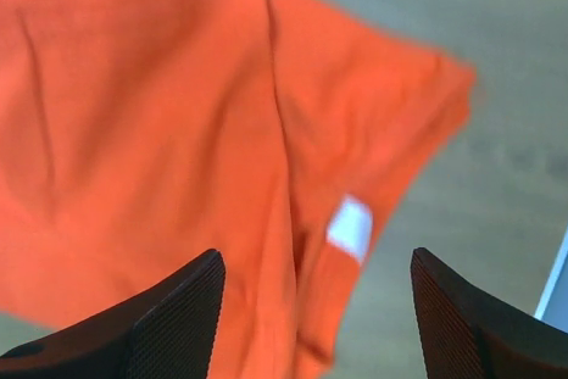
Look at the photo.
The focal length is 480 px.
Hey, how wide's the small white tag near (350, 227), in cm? 2.3 centimetres
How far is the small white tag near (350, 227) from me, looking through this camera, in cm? 27.3 centimetres
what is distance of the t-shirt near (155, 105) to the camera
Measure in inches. 9.7 inches
